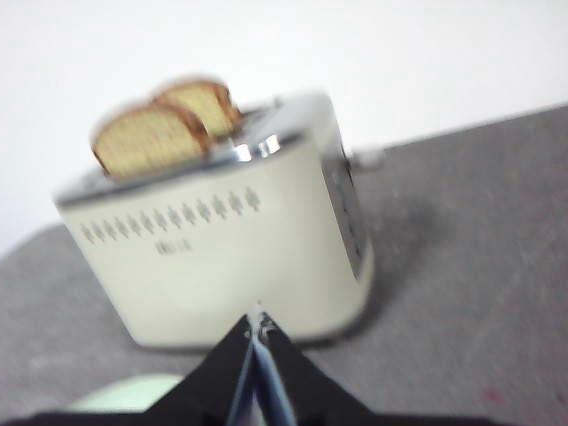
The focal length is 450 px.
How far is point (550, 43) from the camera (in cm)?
62.6
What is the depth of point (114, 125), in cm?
35.1
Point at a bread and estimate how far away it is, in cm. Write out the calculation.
Pixel: (155, 135)
Endpoints: (141, 106), (158, 167)
Size in the image = √((158 - 141)² + (167 - 106)²) = 63 px
True size ≈ 4.8 cm
Depth = focal length × true size / size in the image = 450 × 4.8 / 63 = 34.3 cm
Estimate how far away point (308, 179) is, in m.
0.323
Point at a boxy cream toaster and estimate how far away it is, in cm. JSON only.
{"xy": [244, 225], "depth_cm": 33.2}
